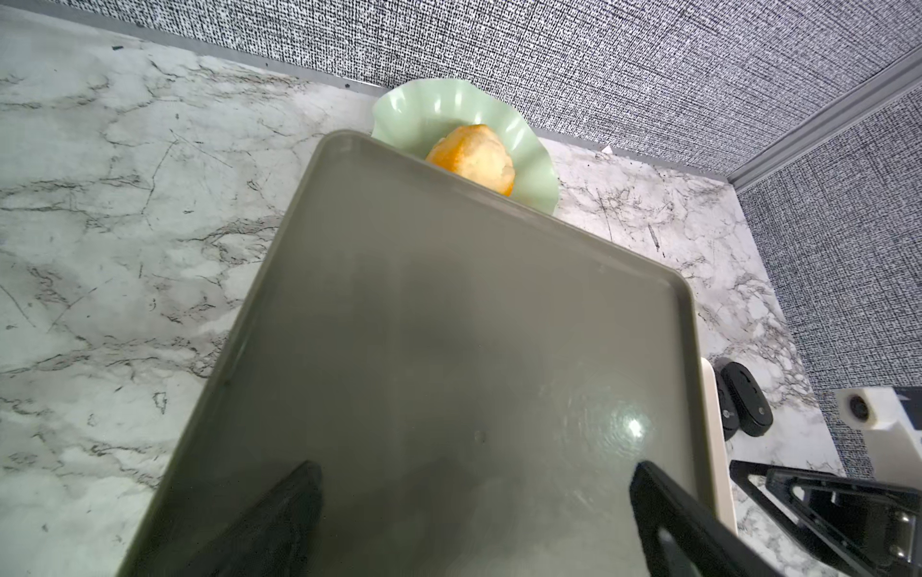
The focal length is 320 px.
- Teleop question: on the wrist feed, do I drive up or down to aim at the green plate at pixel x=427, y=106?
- Up
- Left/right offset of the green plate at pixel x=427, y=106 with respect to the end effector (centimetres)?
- Left by 4.7 cm
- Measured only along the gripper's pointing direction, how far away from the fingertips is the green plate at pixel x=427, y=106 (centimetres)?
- 36.0 cm
